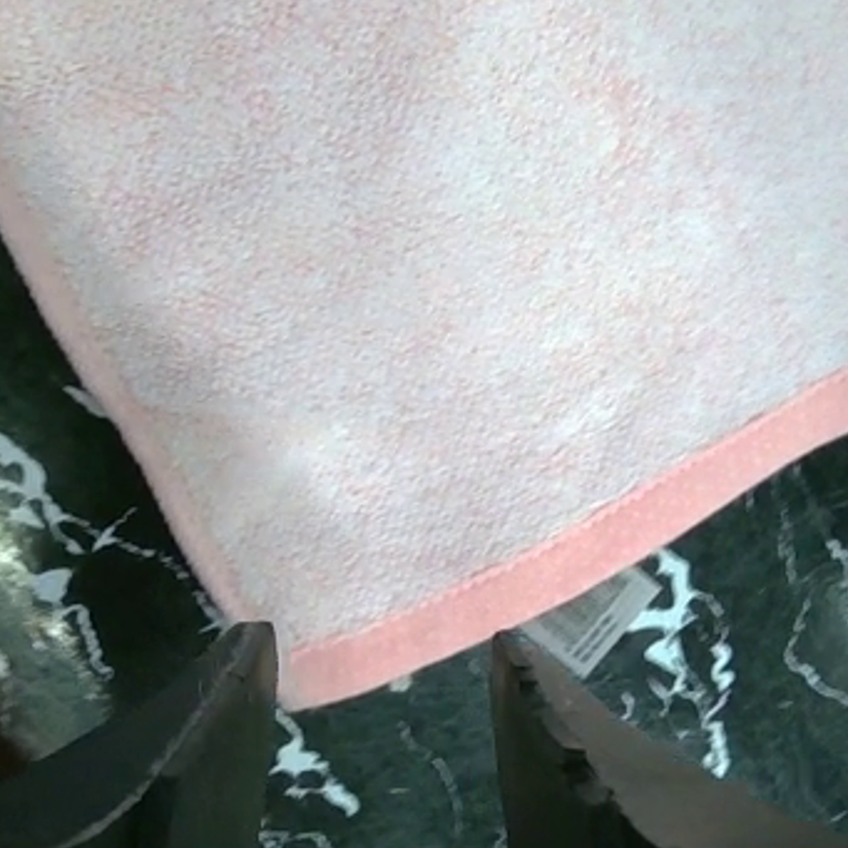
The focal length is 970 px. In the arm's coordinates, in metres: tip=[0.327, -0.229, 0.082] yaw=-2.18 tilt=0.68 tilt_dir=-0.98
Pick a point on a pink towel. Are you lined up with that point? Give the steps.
Pink towel: pixel (453, 249)
Where the gripper would land if lowered vertically: (303, 556)
Gap right in the picture: about 0.030 m
Gap up in the picture: about 0.064 m
Picture right, in the arm's axes = (cos(yaw), sin(yaw)) = (cos(-2.18), sin(-2.18)) = (-0.572, -0.820)
Picture up, in the arm's axes = (-sin(yaw), cos(yaw)) = (0.820, -0.572)
Move = gap right * picture right + gap up * picture up = 0.030 * (-0.572, -0.820) + 0.064 * (0.820, -0.572) = (0.035, -0.061) m
Target = tip + move = (0.327, -0.229) + (0.035, -0.061) = (0.362, -0.290) m
Length of the move = sqrt(0.035^2 + (-0.061)^2) = 0.070 m
Lined up (within 0.02 m)? 0.070 >= 0.02, so no
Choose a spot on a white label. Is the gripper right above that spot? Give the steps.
White label: pixel (580, 627)
Where the gripper would land if lowered vertically: (303, 556)
Gap right in the picture: about 0.071 m
Gap up in the picture: about -0.025 m
Picture right, in the arm's axes = (cos(yaw), sin(yaw)) = (cos(-2.18), sin(-2.18)) = (-0.572, -0.820)
Picture up, in the arm's axes = (-sin(yaw), cos(yaw)) = (0.820, -0.572)
Move = gap right * picture right + gap up * picture up = 0.071 * (-0.572, -0.820) + (-0.025) * (0.820, -0.572) = (-0.061, -0.044) m
Target = tip + move = (0.327, -0.229) + (-0.061, -0.044) = (0.266, -0.273) m
Length of the move = sqrt((-0.061)^2 + (-0.044)^2) = 0.075 m
Lined up (within 0.02 m)? 0.075 >= 0.02, so no
